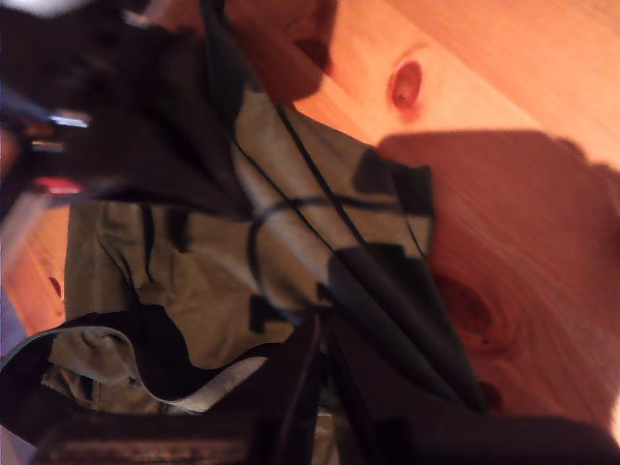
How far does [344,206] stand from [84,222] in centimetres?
17.4

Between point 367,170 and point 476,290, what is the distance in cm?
7.4

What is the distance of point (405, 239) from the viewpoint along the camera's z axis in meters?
0.20

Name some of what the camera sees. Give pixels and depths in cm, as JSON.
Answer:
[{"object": "underwear", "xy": [271, 242], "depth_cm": 21.6}]

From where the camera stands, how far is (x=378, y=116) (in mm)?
226

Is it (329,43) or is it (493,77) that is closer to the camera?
(493,77)

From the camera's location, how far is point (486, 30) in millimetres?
208

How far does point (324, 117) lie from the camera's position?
237 millimetres

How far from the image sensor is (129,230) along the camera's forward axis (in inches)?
10.48

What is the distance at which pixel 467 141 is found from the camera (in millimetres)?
207

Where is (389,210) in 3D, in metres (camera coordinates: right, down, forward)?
(0.034, -0.010, 0.201)

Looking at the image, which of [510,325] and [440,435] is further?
[510,325]

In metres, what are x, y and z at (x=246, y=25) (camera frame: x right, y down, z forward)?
(-0.041, -0.123, 0.264)

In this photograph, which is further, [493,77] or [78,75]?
[493,77]

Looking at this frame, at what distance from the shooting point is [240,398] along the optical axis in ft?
0.27

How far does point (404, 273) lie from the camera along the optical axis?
0.647 feet

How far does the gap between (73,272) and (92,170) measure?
16.4cm

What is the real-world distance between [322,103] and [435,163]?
0.232 feet
